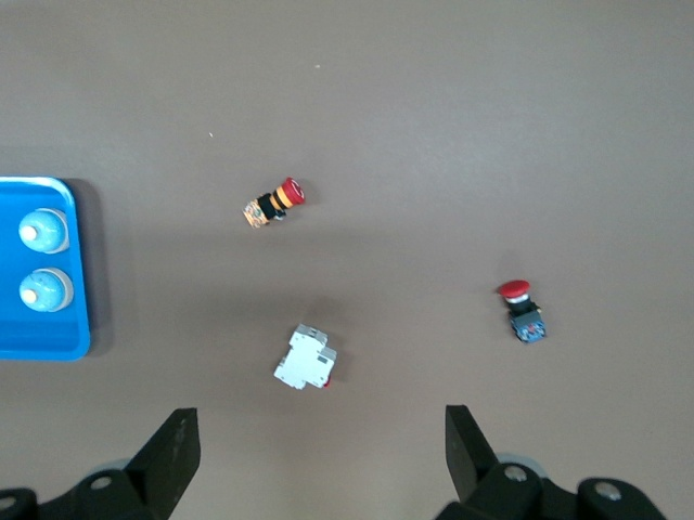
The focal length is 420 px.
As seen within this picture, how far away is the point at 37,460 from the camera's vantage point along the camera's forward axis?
67.9 centimetres

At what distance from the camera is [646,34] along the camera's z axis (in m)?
0.492

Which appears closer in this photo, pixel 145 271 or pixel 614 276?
pixel 614 276

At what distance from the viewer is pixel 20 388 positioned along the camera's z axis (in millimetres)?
657

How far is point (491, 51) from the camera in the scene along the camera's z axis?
510 millimetres

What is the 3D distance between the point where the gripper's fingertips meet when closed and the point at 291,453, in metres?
0.532

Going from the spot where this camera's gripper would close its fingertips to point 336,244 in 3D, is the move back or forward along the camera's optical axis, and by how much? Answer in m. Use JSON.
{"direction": "forward", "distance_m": 0.406}

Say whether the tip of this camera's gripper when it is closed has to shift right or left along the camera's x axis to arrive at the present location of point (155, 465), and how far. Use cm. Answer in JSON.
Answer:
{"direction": "left", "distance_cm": 4.3}

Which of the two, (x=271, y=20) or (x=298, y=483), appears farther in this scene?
(x=298, y=483)

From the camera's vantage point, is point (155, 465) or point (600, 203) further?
point (600, 203)

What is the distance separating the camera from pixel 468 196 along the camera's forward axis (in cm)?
54.4

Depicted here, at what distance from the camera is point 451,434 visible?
0.463 ft

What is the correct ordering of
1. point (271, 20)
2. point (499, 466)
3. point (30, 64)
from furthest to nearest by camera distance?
point (30, 64), point (271, 20), point (499, 466)

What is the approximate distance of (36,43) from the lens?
21.93 inches

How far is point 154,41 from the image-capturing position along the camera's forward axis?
0.543 metres

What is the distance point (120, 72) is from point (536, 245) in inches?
23.46

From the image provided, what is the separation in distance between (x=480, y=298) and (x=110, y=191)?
535mm

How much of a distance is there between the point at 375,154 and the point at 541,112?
0.694 feet

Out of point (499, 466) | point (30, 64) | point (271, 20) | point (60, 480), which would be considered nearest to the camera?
point (499, 466)

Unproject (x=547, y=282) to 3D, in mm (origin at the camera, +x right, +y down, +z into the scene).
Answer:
(262, 27, 554)

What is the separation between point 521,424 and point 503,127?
410mm

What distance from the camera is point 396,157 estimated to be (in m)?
0.543

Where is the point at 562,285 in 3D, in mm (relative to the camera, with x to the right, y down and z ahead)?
(282, 32, 553)

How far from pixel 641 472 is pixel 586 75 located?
1.803ft

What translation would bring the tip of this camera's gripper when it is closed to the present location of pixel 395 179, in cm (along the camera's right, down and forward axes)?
(7.0, -16.7, 38.4)

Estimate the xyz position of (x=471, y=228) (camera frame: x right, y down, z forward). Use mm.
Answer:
(160, -44, 550)

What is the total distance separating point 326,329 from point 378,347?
7.7 cm
